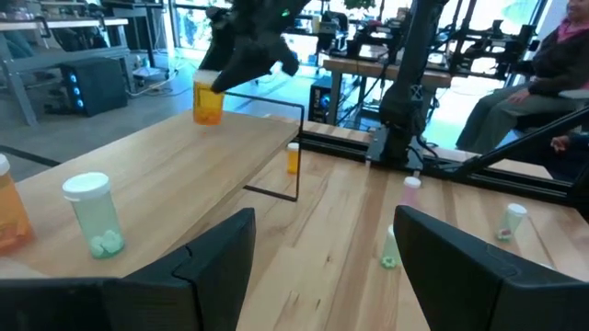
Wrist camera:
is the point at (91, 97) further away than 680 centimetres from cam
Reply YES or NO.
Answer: NO.
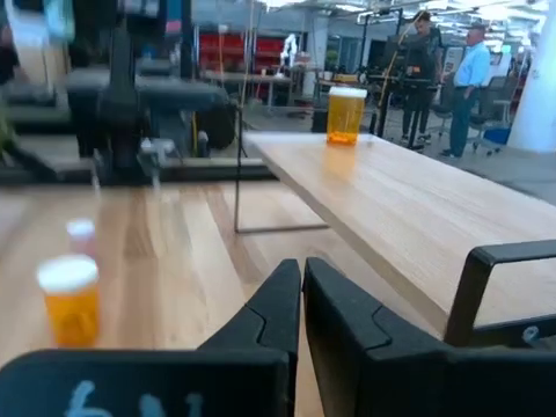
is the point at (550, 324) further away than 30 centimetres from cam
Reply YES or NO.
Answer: NO.
